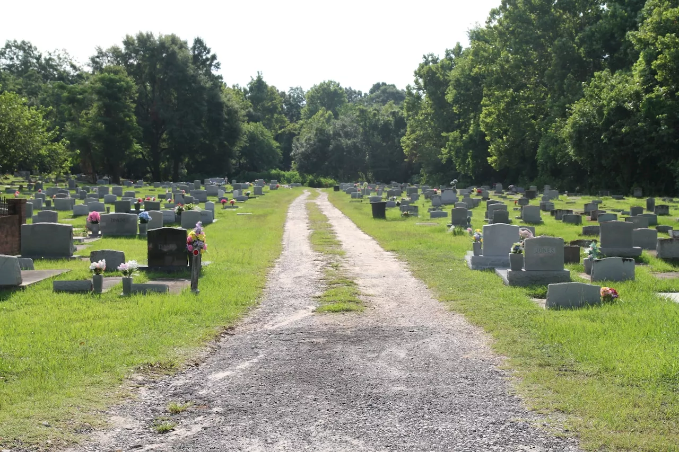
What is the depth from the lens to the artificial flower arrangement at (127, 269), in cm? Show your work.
Opposite edges: (117, 268), (138, 268)
Actual size parallel to the image plane ≈ 37.3 cm
Size in pixels = 138 - 117 = 21 px
Focal length ≈ 670 px
Depth = focal length × actual size / size in pixels = 670 × 37.3 / 21 = 1190.0 cm
